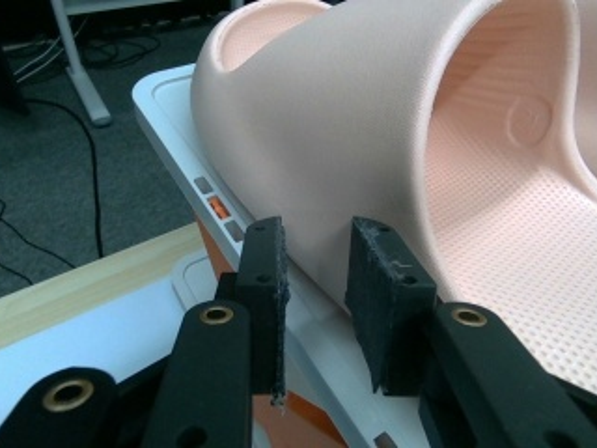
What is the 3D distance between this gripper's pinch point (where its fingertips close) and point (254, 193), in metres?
0.04

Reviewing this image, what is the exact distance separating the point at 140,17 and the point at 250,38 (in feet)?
7.21

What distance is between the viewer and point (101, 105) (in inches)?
59.75

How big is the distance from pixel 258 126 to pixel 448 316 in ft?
0.31

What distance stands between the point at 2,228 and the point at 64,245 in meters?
0.20

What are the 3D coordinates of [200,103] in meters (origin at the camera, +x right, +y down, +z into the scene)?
(-0.042, -0.051, 0.171)

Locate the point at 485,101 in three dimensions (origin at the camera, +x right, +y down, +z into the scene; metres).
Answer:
(0.078, -0.051, 0.171)

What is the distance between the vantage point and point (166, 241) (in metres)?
0.37

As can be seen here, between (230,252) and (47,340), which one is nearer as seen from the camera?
(230,252)

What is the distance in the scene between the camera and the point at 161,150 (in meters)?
0.18

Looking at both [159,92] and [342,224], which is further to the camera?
[159,92]

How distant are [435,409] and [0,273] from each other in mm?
1282

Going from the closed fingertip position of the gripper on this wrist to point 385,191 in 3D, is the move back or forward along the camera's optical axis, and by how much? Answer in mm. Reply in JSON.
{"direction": "back", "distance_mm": 17}

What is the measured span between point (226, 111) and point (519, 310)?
12.7 cm

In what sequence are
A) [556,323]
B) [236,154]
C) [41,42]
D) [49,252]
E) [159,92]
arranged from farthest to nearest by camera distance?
[41,42]
[49,252]
[159,92]
[236,154]
[556,323]

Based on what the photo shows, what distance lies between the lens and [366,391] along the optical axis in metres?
0.11

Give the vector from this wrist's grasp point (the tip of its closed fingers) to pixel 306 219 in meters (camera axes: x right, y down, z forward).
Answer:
(-0.002, -0.009, 0.011)

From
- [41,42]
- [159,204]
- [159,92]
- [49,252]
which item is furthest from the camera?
[41,42]

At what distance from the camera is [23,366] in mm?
267

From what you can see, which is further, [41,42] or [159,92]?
[41,42]

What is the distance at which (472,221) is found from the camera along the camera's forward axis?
0.17m

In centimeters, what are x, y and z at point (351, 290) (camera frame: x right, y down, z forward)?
(1.3, 1.6, 10.0)

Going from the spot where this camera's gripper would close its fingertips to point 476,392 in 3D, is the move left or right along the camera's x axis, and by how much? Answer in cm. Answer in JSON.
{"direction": "right", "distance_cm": 2.0}

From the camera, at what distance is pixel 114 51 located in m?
1.85

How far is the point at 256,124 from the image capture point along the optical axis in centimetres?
14.2

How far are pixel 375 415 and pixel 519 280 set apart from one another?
0.256 feet

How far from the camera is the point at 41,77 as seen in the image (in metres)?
1.65
